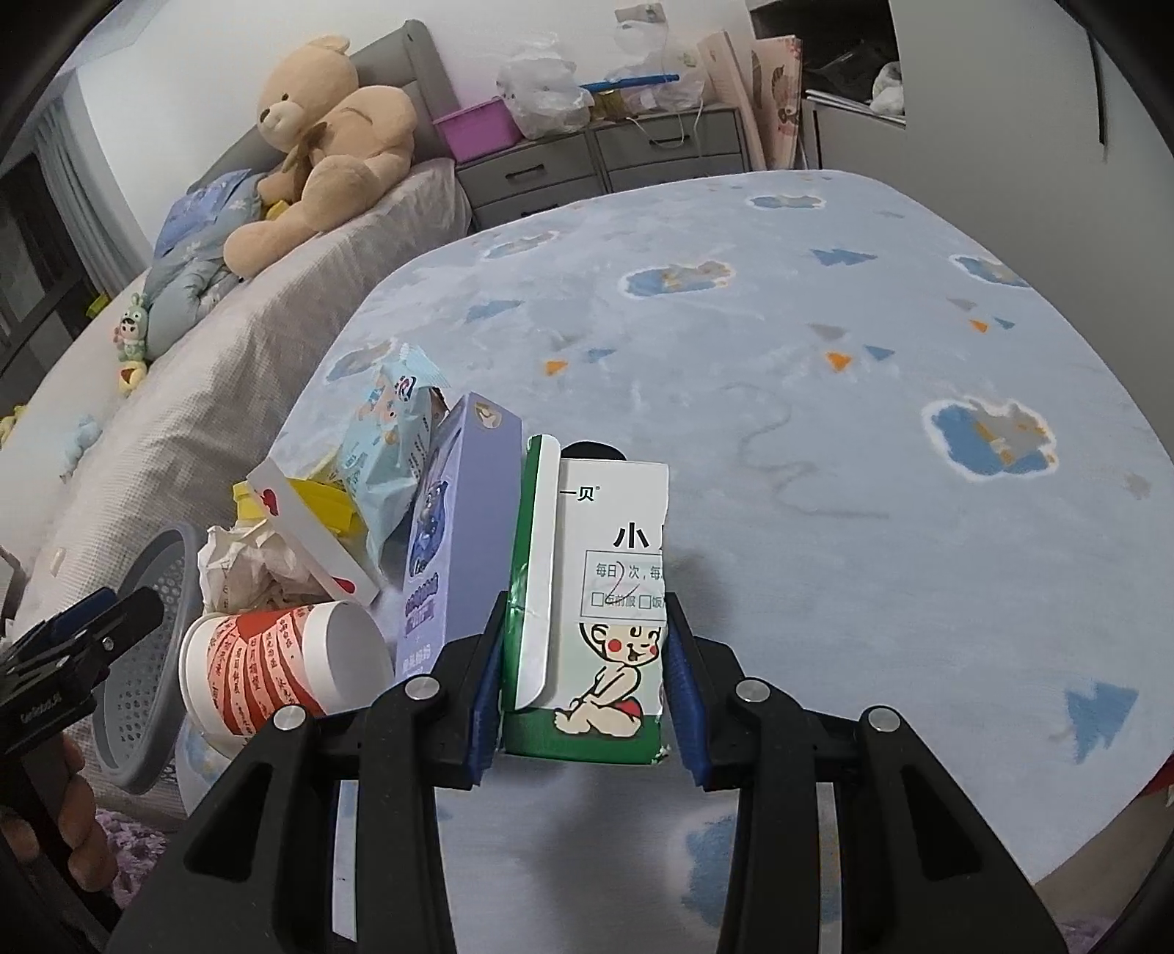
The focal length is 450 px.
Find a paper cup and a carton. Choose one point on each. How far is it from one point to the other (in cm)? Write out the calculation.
Paper cup: at (320, 657), depth ≈ 12.8 cm
Carton: at (585, 621), depth ≈ 10.0 cm
Difference in the image plane ≈ 9.5 cm
Depth difference = 12.8 − 10.0 = 2.8 cm
Total distance = √(difference in the image plane² + depth difference²) = √(9.5² + 2.8²) = 9.9 cm
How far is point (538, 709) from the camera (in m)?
0.090
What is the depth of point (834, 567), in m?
0.152
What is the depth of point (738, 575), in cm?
16.2
